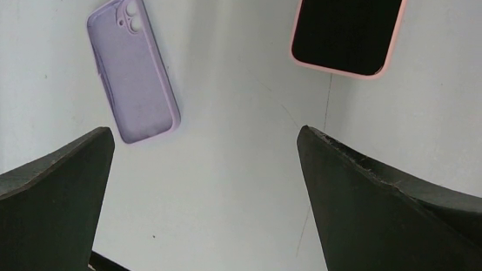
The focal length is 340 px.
[request] In a right-to-left scan of the image, is the phone case near (x=130, y=69) met before or after the midpoint?
[reply] after
[request] With x growing to the right, is centre_x minus the phone case near (x=130, y=69)'s x less than zero?
[reply] no
